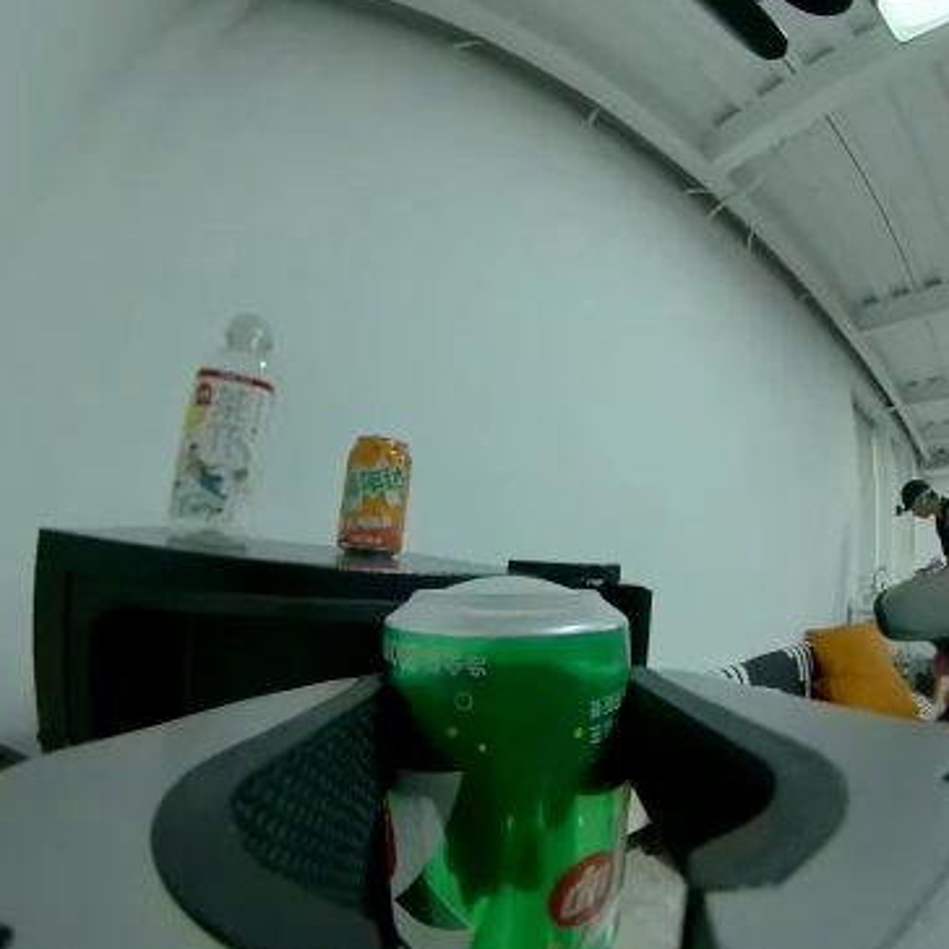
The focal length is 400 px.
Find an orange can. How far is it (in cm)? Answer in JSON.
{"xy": [376, 496], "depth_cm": 36.0}
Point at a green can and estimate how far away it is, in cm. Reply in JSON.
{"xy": [509, 801], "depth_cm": 8.6}
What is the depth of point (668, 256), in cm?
139.5
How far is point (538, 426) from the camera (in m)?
1.00
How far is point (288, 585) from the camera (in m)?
0.20
